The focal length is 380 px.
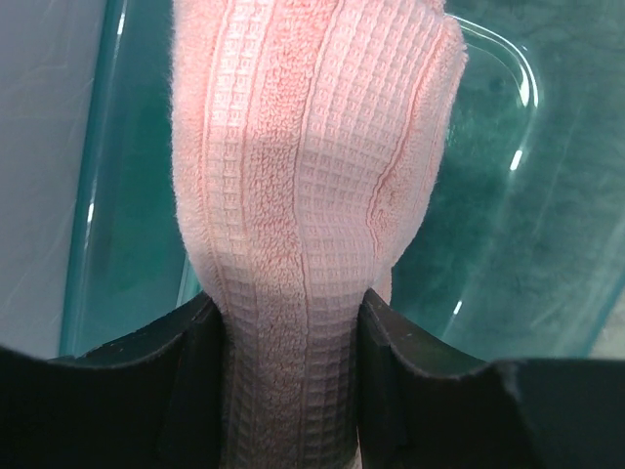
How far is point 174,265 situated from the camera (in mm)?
271

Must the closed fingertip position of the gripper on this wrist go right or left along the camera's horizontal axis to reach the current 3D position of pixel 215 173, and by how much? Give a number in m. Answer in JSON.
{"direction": "left", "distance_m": 0.017}

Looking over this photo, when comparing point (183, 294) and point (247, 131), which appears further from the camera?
point (183, 294)

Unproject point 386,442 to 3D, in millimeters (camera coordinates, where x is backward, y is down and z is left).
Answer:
(-74, 40, -15)

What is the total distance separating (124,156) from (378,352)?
18.6cm

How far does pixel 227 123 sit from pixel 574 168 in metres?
0.218

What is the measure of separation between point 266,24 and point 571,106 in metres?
0.208

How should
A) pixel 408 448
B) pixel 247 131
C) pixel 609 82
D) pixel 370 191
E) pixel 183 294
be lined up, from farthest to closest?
pixel 183 294 → pixel 609 82 → pixel 370 191 → pixel 247 131 → pixel 408 448

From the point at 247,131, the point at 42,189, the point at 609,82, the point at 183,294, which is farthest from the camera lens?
the point at 183,294

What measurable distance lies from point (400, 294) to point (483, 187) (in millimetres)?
87

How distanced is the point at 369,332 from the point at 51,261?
0.185m

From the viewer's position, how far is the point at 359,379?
112 millimetres

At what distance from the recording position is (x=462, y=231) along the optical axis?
0.241 meters

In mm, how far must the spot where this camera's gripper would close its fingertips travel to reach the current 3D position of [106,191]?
129

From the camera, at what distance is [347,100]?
0.094 m

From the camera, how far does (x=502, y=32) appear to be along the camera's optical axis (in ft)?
0.708

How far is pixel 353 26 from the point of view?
3.52 inches

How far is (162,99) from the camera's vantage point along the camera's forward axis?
21.5 centimetres

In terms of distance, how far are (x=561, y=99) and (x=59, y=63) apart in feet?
0.846

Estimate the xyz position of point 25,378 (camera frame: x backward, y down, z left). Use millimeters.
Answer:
(-41, 15, 31)

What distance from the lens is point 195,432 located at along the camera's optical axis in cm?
9.0

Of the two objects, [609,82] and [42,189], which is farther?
[609,82]

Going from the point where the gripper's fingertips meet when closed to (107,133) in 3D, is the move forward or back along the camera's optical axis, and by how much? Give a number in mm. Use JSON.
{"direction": "forward", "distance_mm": 48}

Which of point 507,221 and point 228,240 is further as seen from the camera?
point 507,221

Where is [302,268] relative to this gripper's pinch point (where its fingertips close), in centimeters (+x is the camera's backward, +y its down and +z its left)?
(5.2, -1.0, -0.4)

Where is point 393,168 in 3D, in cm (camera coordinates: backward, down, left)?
(-11.3, -2.0, -2.4)

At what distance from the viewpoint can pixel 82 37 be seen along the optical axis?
17.2 cm
